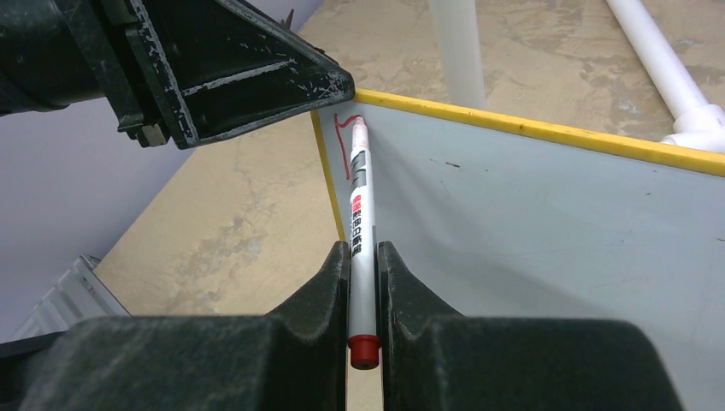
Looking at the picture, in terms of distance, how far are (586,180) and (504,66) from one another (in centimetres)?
35.7

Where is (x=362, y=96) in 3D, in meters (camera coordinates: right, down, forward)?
(-0.004, -0.058, 0.190)

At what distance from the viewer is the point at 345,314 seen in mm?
104

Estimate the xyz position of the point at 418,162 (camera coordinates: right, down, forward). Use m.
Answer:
(0.025, -0.025, 0.192)

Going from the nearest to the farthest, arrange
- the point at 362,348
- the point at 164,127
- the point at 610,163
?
the point at 362,348
the point at 610,163
the point at 164,127

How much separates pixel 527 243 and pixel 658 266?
5.1 cm

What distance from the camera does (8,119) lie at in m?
0.426

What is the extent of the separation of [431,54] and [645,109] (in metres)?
0.265

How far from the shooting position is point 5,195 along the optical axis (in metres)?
0.450

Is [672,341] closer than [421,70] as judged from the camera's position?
Yes

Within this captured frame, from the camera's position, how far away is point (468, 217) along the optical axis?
19.4 centimetres

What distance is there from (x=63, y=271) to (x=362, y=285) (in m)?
0.611

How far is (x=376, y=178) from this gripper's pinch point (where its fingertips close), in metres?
0.083

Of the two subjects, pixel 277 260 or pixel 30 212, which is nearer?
pixel 277 260

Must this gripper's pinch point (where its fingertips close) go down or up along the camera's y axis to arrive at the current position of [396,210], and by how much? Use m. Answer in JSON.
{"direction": "up", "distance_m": 0.026}

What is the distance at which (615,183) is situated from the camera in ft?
0.456

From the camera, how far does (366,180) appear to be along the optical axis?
16.2 centimetres

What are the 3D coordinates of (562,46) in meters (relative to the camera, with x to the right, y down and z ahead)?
(0.229, -0.195, 0.438)

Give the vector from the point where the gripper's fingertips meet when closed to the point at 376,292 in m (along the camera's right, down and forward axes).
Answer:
(0.004, 0.000, -0.028)

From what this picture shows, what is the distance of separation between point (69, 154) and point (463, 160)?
541 millimetres

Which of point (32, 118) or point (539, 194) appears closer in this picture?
point (539, 194)

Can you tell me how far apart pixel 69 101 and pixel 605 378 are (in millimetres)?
209

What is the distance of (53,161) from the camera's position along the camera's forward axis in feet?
1.552

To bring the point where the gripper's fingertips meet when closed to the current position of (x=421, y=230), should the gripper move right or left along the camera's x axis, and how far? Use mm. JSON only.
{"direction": "right", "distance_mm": 33}

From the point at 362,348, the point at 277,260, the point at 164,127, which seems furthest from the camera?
the point at 277,260

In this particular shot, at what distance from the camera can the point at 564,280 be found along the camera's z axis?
7.06 inches

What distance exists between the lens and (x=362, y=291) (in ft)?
0.384
